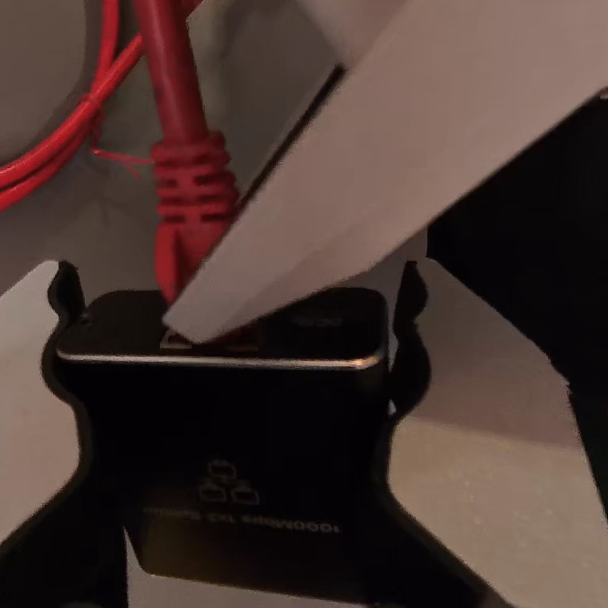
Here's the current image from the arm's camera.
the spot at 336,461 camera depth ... 8.9cm.
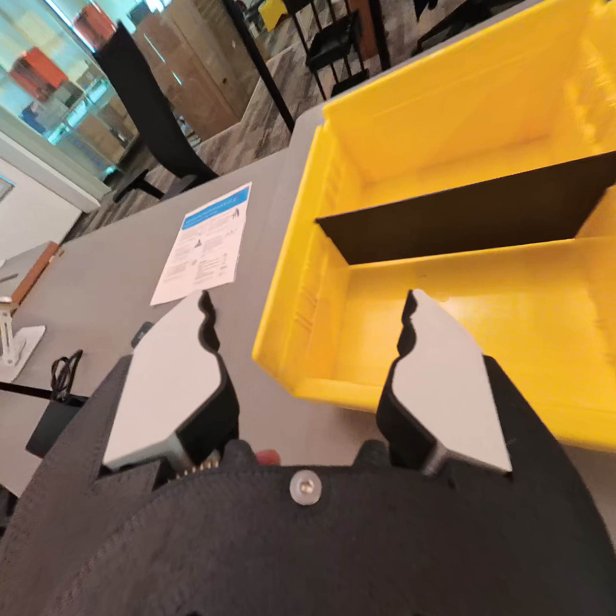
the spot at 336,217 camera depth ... 22.4cm.
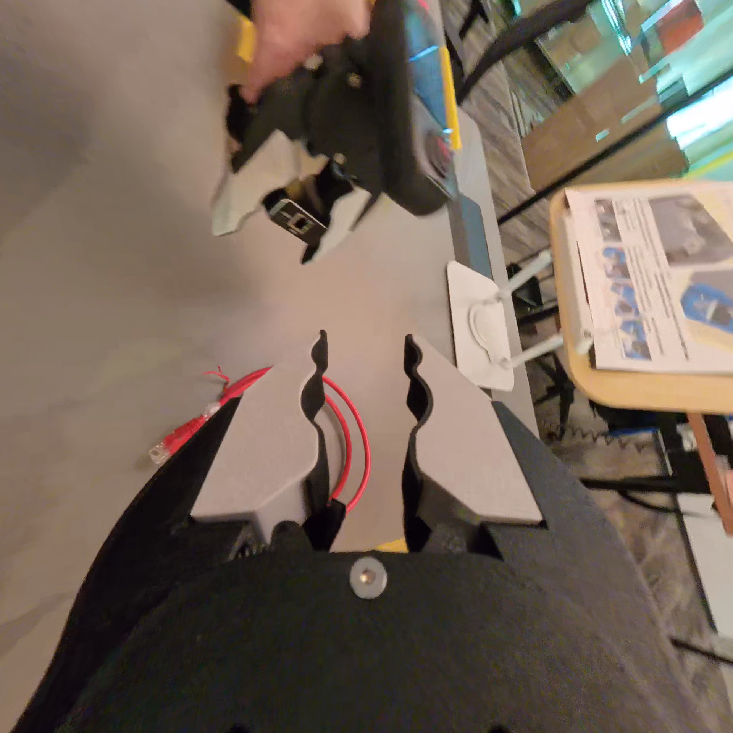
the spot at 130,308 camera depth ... 25.3cm.
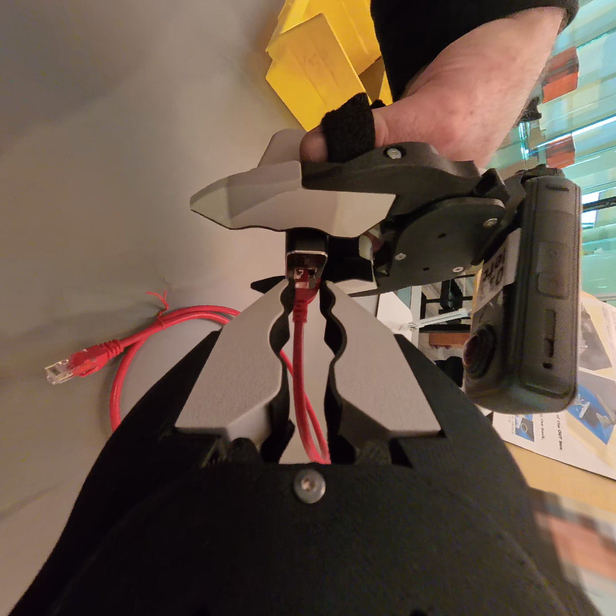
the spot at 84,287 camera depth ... 18.5cm.
